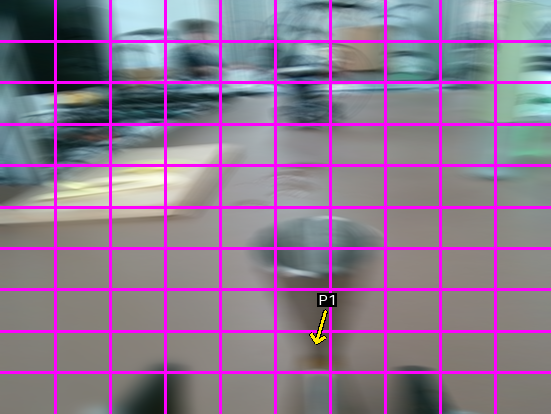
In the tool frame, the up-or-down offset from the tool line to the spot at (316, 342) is 1.2 cm up.
